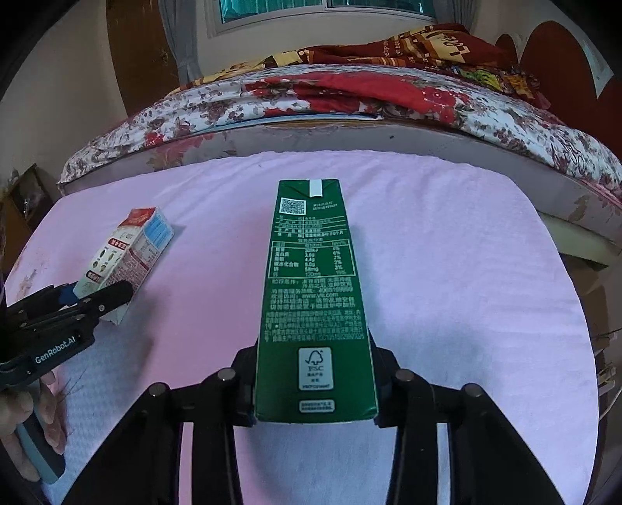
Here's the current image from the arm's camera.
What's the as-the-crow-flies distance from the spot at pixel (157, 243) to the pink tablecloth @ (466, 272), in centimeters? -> The distance is about 25.7 cm.
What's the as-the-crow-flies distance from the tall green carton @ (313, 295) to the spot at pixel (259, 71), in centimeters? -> The distance is about 92.3 cm.
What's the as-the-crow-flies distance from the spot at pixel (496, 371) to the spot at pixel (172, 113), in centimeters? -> The distance is about 54.3 cm.
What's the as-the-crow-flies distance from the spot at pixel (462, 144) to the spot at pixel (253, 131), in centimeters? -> The distance is about 30.7 cm.
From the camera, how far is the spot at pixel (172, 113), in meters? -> The spot at pixel (172, 113) sits about 0.311 m away.
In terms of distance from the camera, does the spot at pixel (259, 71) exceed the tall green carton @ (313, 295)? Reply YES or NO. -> YES
